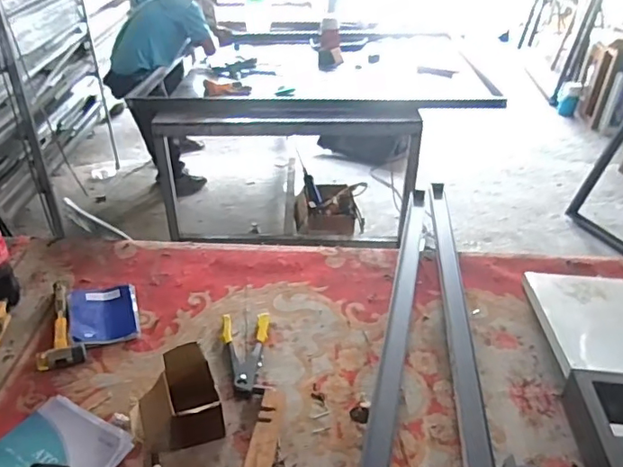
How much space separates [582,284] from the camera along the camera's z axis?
4.167ft

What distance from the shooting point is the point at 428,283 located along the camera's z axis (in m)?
1.360

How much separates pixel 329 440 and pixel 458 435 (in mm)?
232

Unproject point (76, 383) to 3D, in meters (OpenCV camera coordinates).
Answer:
(-0.473, 0.301, 1.020)

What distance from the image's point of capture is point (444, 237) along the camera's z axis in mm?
1492

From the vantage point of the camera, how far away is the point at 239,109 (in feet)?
8.589

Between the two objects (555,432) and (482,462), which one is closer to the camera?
(482,462)

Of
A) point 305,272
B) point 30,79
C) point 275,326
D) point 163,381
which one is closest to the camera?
point 163,381

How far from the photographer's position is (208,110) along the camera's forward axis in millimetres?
2555

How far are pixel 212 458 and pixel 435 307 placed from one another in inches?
24.94

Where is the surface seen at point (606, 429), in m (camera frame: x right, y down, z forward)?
(0.485, 0.326, 0.884)

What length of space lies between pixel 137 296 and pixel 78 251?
11.22 inches

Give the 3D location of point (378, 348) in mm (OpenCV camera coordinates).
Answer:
(141, 248, 1133)

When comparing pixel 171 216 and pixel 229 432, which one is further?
pixel 171 216

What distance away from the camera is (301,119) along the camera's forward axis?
2.644m

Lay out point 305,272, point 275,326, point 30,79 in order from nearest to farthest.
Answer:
point 275,326
point 305,272
point 30,79

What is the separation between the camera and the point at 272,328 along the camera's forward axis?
1171 millimetres

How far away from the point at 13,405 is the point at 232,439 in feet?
1.426

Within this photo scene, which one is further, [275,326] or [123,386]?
[275,326]

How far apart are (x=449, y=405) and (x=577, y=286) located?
0.477 m

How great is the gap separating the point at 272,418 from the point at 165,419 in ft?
0.639

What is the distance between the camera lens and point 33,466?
0.820 m

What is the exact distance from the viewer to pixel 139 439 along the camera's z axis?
86.9 cm
